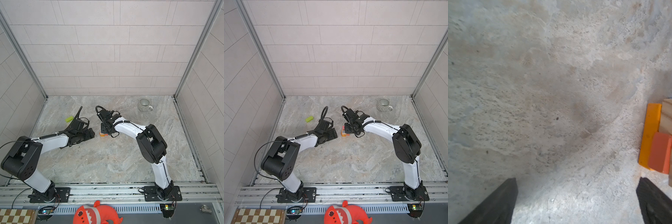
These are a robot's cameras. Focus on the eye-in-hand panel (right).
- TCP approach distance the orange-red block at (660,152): 0.031 m
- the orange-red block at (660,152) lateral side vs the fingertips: right
